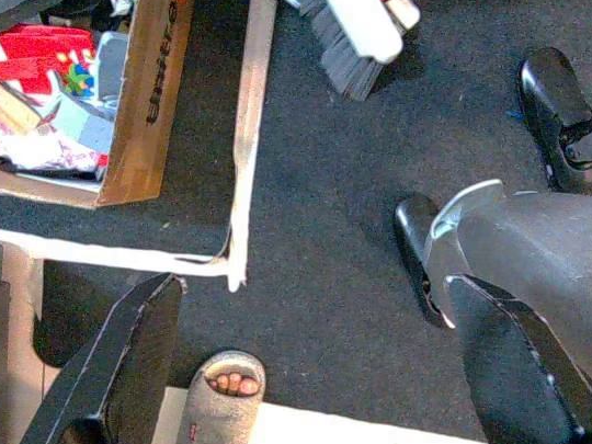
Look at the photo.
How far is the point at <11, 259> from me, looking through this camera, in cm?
64.3

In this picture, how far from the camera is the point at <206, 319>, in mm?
639

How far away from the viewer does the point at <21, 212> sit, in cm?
63.7

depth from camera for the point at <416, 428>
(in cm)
65.7

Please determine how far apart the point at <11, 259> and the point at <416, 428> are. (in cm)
65.2

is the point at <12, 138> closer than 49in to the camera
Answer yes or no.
yes

